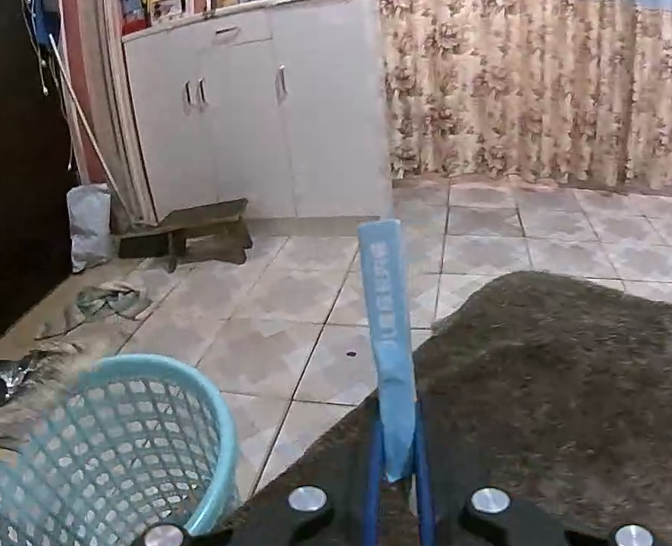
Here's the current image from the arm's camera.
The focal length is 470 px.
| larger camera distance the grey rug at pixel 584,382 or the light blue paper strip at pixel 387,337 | grey rug |
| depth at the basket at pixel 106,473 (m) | 0.42 |
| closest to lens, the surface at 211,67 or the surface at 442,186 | surface at 211,67 |
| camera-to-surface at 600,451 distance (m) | 0.25 |
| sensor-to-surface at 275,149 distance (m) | 1.70 |
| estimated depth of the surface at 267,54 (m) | 1.52 |
